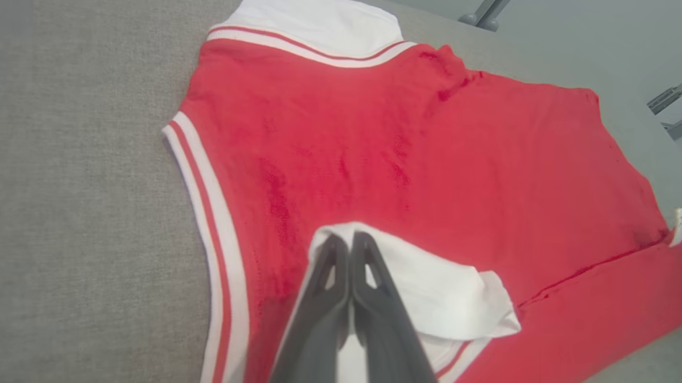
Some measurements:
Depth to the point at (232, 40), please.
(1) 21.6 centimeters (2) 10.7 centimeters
(1)
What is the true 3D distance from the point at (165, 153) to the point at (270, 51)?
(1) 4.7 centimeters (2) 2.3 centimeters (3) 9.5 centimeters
(3)
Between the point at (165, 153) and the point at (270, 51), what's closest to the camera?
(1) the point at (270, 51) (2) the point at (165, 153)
(2)
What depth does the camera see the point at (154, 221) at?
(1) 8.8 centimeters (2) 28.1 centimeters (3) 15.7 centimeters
(3)
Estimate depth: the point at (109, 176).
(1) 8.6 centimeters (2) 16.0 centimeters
(2)
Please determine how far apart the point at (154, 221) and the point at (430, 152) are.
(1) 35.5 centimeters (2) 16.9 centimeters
(2)
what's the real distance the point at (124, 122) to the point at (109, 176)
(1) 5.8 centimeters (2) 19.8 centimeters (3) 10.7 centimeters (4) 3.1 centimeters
(4)
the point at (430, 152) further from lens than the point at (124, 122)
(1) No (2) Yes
(2)
